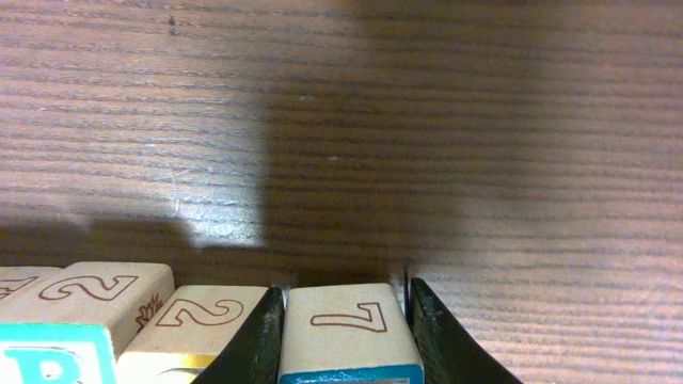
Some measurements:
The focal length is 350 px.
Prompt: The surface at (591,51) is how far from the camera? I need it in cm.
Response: 8.9 centimeters

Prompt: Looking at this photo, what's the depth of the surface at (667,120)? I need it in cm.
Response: 9.3 centimeters

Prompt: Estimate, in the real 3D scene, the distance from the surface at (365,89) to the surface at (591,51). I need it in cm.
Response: 5.9 centimeters

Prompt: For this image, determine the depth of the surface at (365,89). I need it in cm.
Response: 9.1 centimeters

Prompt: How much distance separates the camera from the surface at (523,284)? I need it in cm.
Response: 10.5 centimeters

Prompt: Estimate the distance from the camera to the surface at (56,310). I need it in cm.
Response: 7.8 centimeters

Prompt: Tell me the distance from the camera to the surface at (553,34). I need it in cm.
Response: 8.8 centimeters

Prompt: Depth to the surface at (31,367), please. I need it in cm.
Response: 7.6 centimeters

